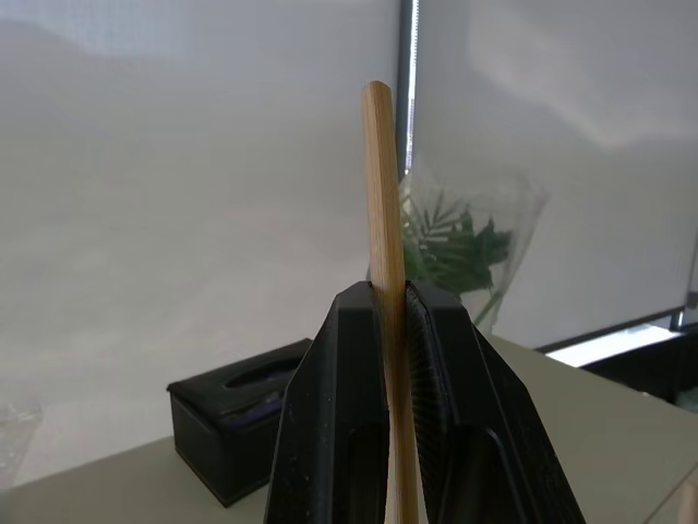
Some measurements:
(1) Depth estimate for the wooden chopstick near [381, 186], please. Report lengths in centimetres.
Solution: About 10.4 centimetres
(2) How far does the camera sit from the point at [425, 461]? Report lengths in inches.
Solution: About 2.8 inches
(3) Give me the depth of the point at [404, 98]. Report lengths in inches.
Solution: About 31.3 inches
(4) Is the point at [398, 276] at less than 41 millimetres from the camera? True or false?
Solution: False
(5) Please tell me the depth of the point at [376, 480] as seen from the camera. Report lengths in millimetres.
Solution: About 62 millimetres
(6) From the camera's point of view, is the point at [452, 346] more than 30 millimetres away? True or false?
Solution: True
